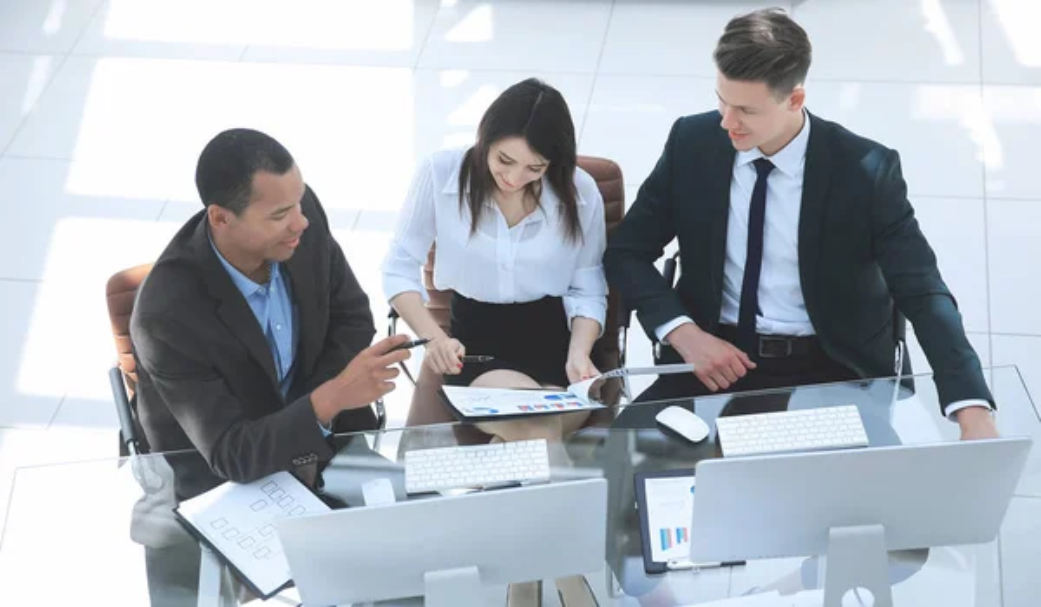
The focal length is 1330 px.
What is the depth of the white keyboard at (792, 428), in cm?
270.5
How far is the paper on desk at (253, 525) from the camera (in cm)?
250.8
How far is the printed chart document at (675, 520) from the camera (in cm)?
250.8
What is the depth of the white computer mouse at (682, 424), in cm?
274.8
